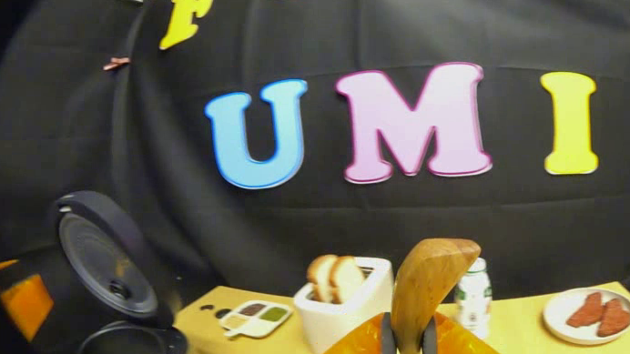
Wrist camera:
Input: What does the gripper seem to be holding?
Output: It seems to be holding a wooden utensil.
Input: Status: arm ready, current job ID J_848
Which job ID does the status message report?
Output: J_848
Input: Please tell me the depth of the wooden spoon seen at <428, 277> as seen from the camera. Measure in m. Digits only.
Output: 0.099
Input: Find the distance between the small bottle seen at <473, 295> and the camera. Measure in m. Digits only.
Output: 0.401
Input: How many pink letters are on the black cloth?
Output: There is one pink letter.
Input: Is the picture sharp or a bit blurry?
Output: The picture is a bit soft and blurry.
